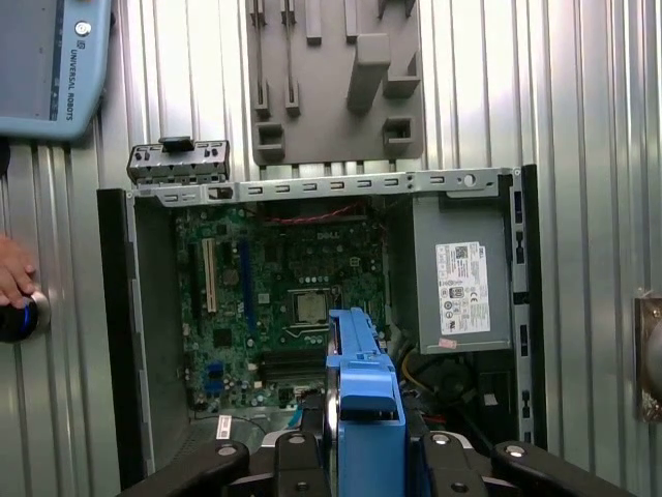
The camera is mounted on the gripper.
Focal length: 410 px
[request] Tell me how far into the scene the pendant at x=48, y=62 sits, measured from the camera. (Unit: centimeters) Number only.
[reply] 46.1
[request] The grey power supply at x=460, y=279 or the motherboard at x=290, y=300, which one's closer?
[reply] grey power supply
[request] Which is closer to the camera if you compare point x=36, y=252 and the disk at x=362, y=404?
[reply] disk at x=362, y=404
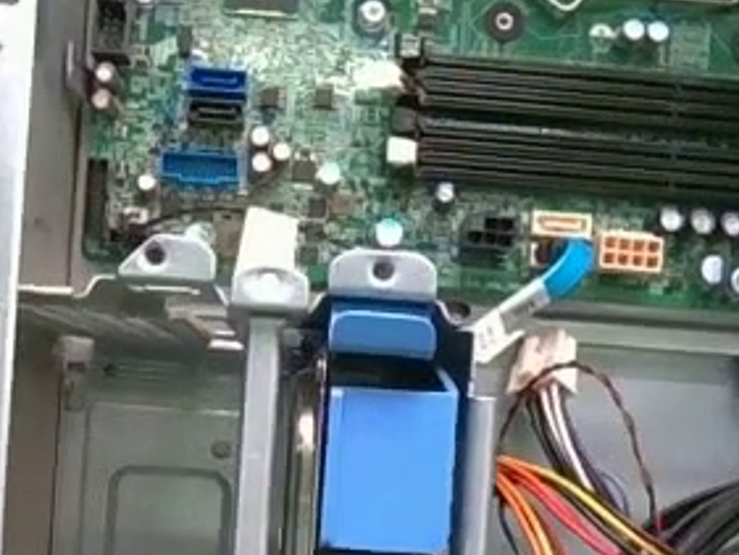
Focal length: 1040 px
[request] Tell me how far into the scene the metal drive cage at x=148, y=535 sits, measured from the camera. (Unit: centimeters) Number only.
[reply] 31.4
[request] The disk at x=382, y=485 or point x=645, y=169, which one's closer?
[reply] disk at x=382, y=485
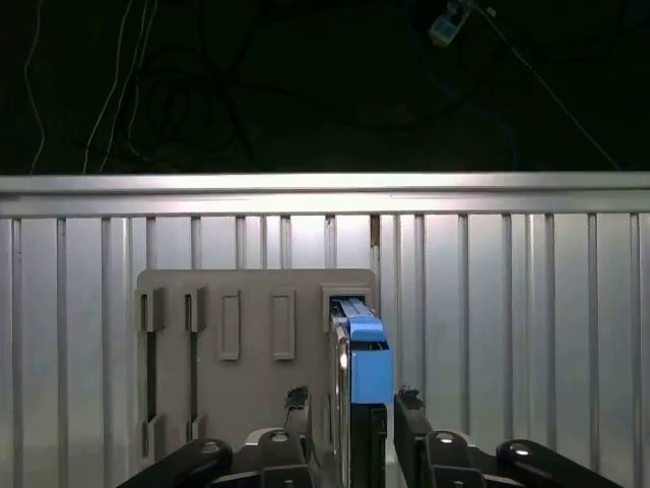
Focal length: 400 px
[request] Tell me how far into the scene the grey holder plate at x=249, y=356 sits, measured from the camera. (Unit: centimeters) Number only.
[reply] 34.6
[request] The disk at x=367, y=371 or point x=287, y=112, which one's closer?
[reply] disk at x=367, y=371
